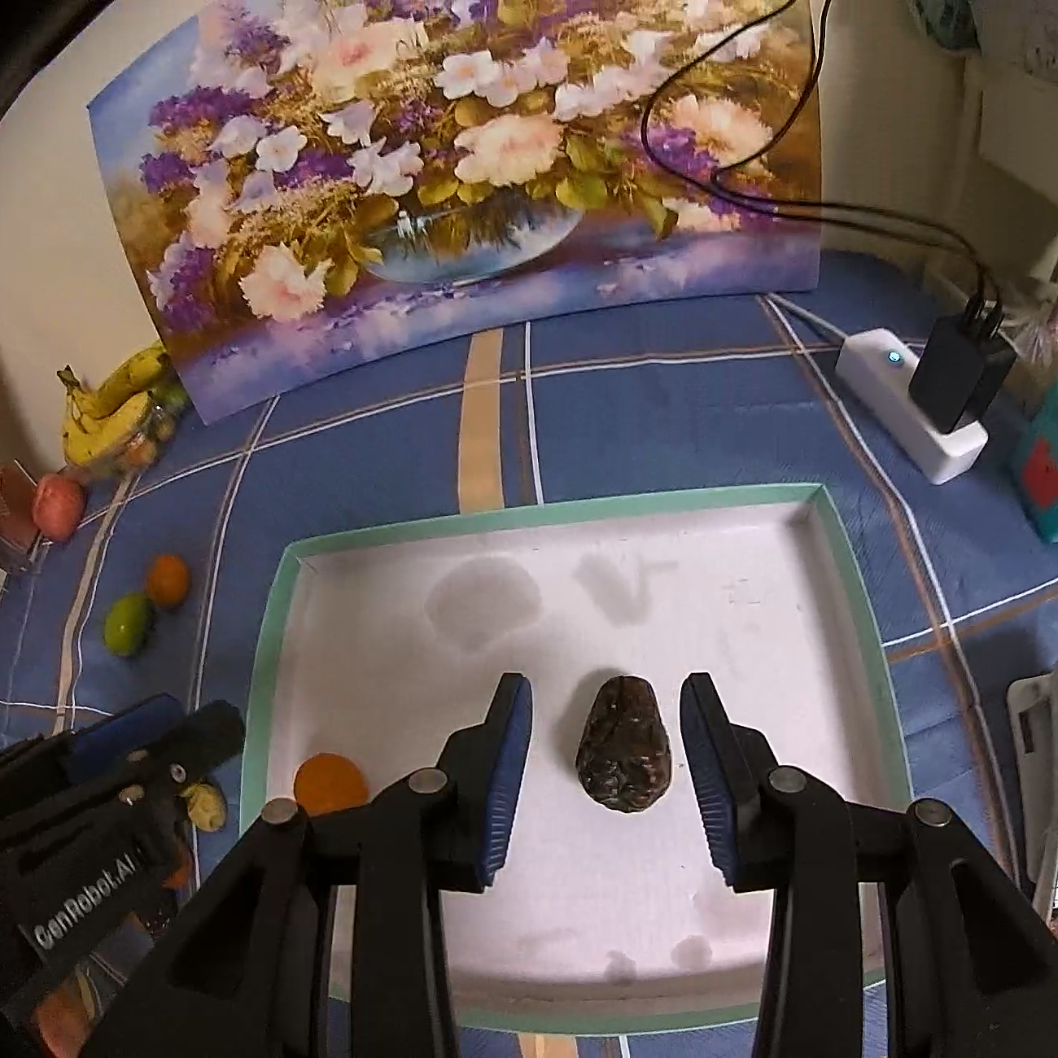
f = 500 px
* **breadth of the dark wrinkled fruit:** 3.5 cm
* **the dark wrinkled fruit depth estimate:** 17.4 cm
* **the white tray distance from viewpoint:** 16.7 cm
